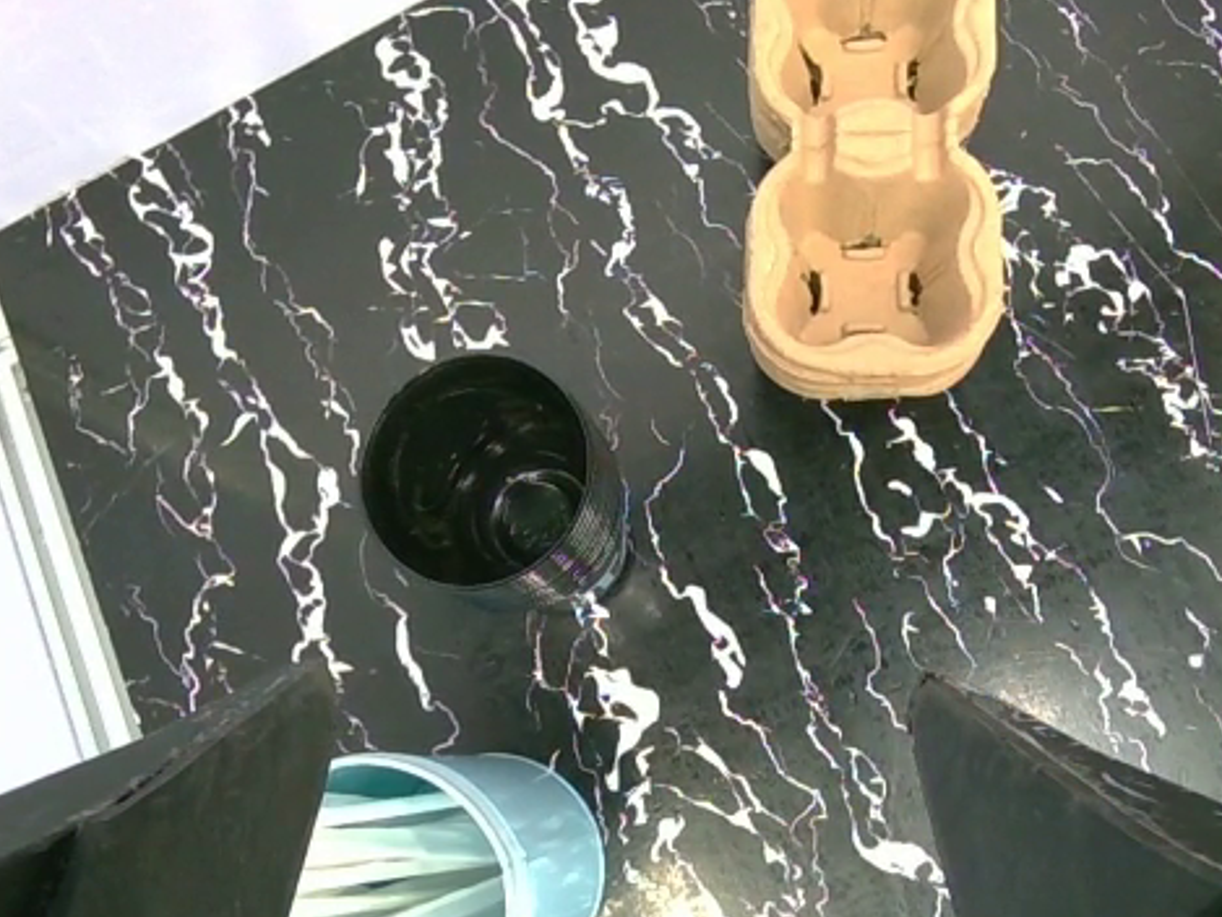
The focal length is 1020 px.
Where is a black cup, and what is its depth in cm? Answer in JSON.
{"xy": [488, 483], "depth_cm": 44.3}
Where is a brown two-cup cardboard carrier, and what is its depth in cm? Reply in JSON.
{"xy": [876, 287], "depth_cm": 47.0}
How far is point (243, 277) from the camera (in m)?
0.562
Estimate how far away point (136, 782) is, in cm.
9.5
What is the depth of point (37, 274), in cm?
58.5
